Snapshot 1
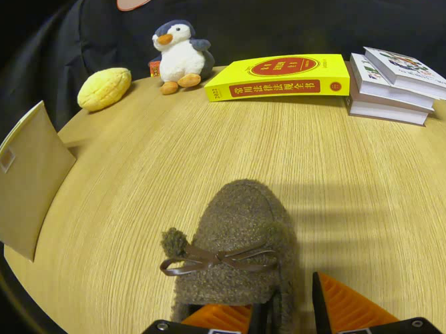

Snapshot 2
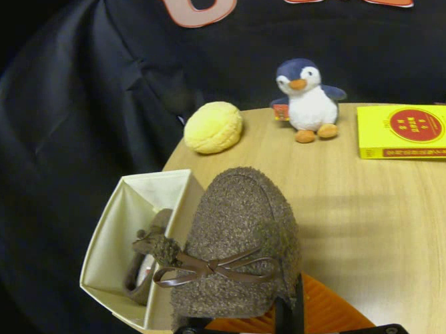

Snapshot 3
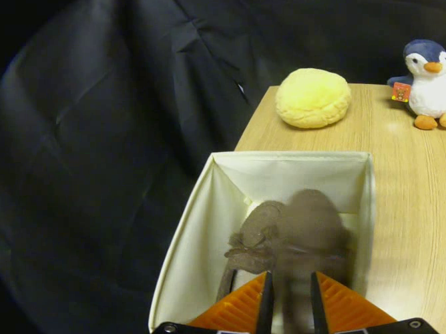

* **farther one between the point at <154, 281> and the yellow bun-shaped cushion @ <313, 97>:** The point at <154, 281>.
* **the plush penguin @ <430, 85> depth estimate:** 260 mm.
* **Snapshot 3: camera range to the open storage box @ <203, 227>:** 276 mm.
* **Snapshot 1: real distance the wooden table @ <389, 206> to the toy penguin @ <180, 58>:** 532 mm.
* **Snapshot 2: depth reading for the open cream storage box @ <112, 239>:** 385 mm.
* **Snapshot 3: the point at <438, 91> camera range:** 253 mm.
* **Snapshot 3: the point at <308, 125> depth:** 443 mm.
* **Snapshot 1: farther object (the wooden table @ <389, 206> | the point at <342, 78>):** The point at <342, 78>.
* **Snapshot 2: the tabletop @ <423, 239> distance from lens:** 232 mm.
